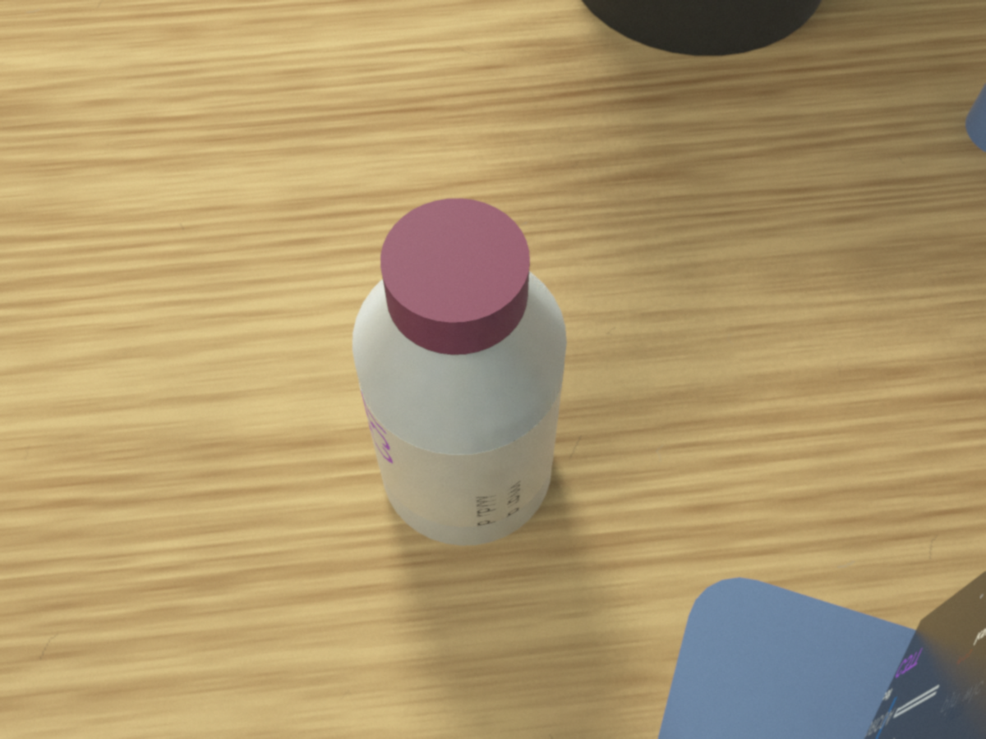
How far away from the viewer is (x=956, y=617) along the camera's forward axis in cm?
24.6

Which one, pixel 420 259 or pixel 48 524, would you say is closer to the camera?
pixel 420 259

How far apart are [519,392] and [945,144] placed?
0.214 metres

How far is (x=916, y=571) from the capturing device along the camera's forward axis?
0.288 metres

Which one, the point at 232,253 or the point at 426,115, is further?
the point at 426,115

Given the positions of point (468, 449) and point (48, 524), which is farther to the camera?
point (48, 524)

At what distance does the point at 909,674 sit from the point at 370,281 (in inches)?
7.43

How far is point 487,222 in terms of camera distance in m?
0.217

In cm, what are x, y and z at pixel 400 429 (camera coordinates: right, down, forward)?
(-2.0, 1.3, 23.5)

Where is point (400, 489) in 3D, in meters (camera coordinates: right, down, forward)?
(-0.024, 0.031, 0.272)

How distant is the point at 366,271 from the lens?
1.100 ft

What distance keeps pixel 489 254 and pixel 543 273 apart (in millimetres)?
123

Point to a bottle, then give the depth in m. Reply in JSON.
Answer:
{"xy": [461, 372], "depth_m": 0.220}

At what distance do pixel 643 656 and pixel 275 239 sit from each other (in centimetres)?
17.2

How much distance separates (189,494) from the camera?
299mm

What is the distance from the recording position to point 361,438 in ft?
1.009

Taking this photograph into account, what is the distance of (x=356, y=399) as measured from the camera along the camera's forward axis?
1.029 ft

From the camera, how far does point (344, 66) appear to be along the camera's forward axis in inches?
14.84
